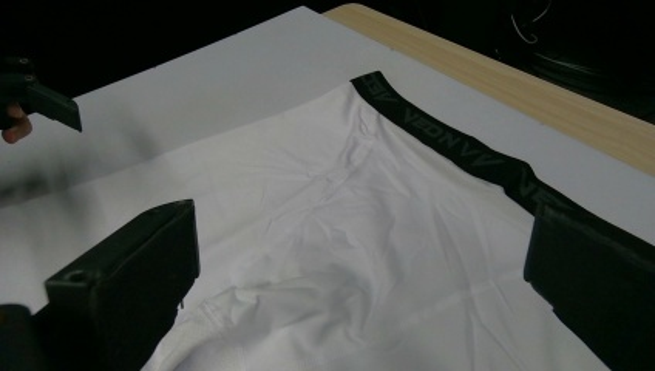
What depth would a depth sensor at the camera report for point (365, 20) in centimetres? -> Roughly 53.3 centimetres
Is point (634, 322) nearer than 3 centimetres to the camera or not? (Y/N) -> N
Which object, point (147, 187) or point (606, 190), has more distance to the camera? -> Point (147, 187)
